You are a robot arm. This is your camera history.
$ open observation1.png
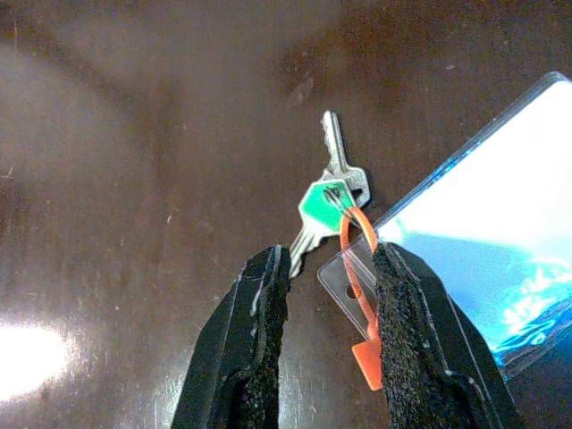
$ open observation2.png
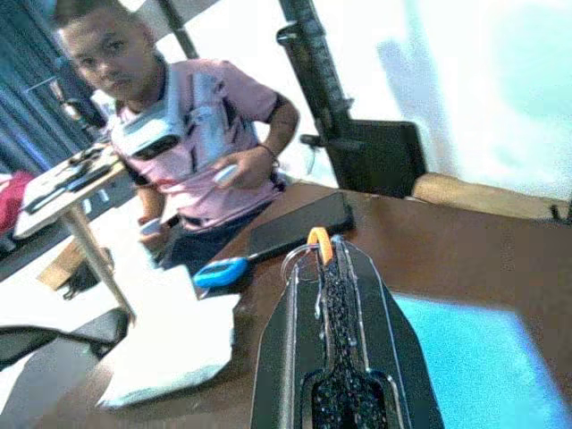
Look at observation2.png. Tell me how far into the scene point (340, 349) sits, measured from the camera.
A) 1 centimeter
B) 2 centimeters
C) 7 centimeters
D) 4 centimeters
C
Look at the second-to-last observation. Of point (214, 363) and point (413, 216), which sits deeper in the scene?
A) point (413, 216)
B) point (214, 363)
A
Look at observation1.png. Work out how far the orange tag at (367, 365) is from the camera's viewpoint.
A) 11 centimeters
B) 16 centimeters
A
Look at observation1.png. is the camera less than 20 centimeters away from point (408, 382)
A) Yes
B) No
A
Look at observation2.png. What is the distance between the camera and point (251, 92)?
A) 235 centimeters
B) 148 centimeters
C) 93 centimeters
C
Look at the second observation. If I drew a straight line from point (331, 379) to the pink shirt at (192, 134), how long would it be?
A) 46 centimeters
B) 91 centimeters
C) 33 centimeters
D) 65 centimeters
B
